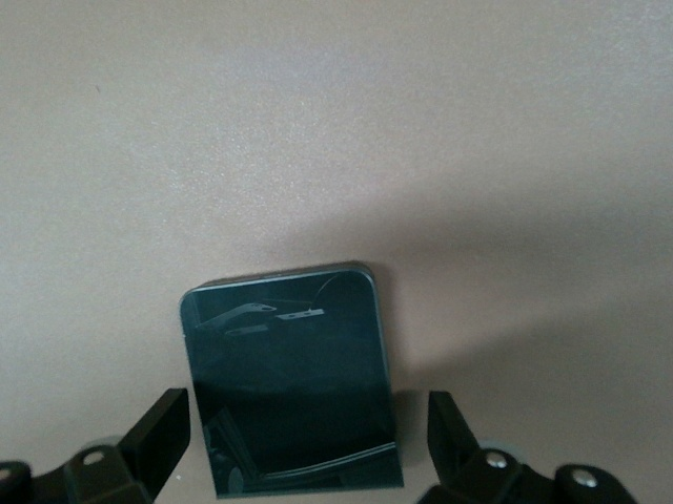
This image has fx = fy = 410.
depth to point (580,260):
0.149 metres
direct distance the black glossy phone at pixel (292,377)–point (80,109):
0.137 metres
d(point (2,201), point (613,219)):
0.245 metres
depth at point (2,201):
0.172 metres
the black glossy phone at pixel (292,377) camera depth:
0.151 metres
depth of point (338,85):
0.152 metres
